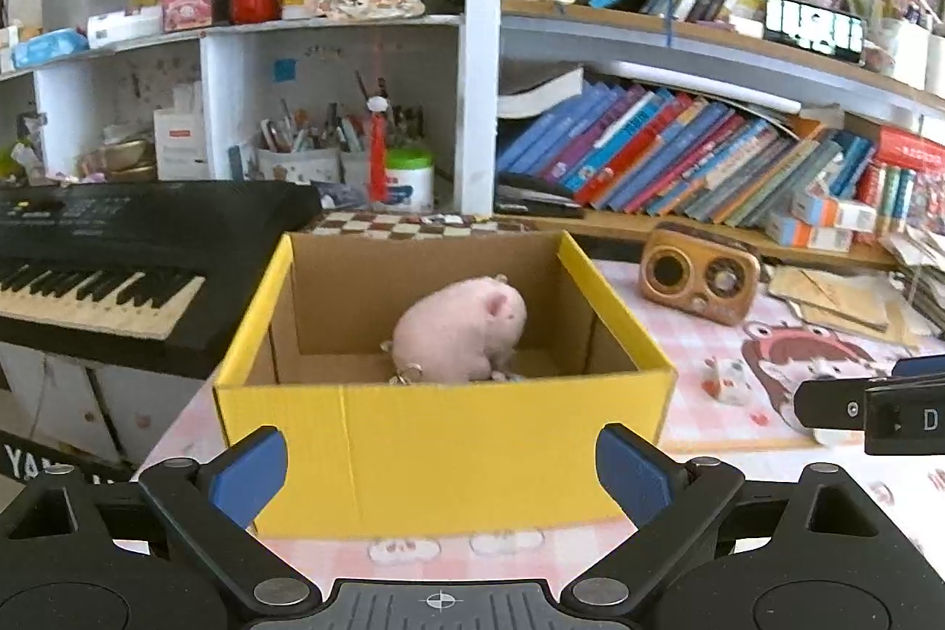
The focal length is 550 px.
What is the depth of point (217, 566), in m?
0.063
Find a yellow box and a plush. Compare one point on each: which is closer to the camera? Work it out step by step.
Yellow box: at (382, 460), depth: about 27.5 cm
Plush: at (460, 335), depth: about 39.9 cm
Depths: 27.5 < 39.9
Answer: yellow box
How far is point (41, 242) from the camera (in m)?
0.632
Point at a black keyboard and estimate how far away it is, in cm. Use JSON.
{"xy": [148, 275], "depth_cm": 58.4}
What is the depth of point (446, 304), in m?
0.406
